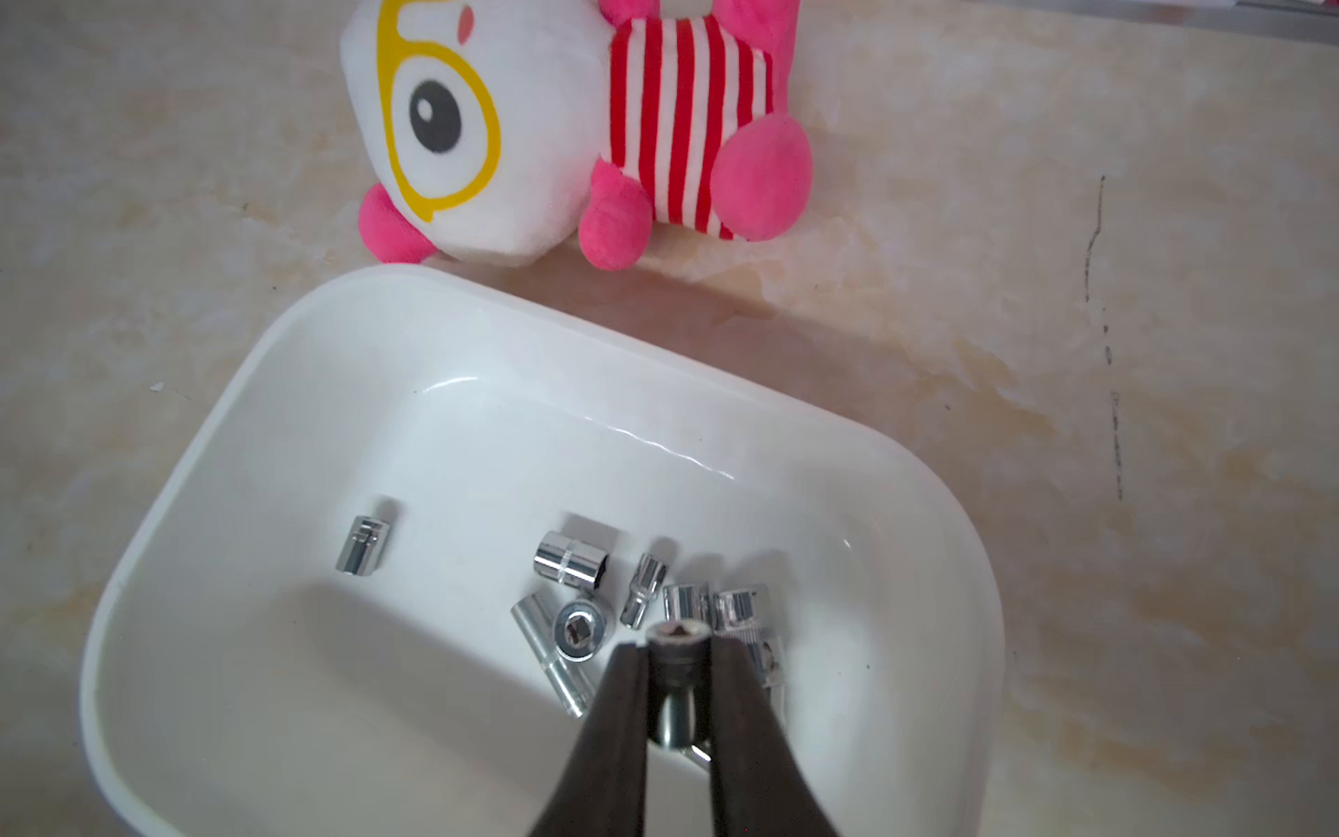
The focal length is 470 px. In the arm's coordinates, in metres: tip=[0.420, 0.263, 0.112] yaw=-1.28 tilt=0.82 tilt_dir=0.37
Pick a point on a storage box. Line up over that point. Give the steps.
Storage box: pixel (326, 311)
Spot straight below the gripper: (674, 679)
Offset right in the picture ≈ -0.130 m
Offset up in the picture ≈ 0.105 m
Picture right, in the arm's axes = (cos(yaw), sin(yaw)) = (cos(-1.28), sin(-1.28)) = (0.287, -0.958)
Picture up, in the arm's axes = (-sin(yaw), cos(yaw)) = (0.958, 0.287)
Move = offset right × picture right + offset up × picture up = -0.130 × (0.287, -0.958) + 0.105 × (0.958, 0.287) = (0.063, 0.155) m
New position = tip + move = (0.420, 0.263) + (0.063, 0.155) = (0.483, 0.418) m
Length of the move = √(0.063² + 0.155²) = 0.167 m
Lined up before moving (within 0.02 m)? 0.167 ≥ 0.02, so no
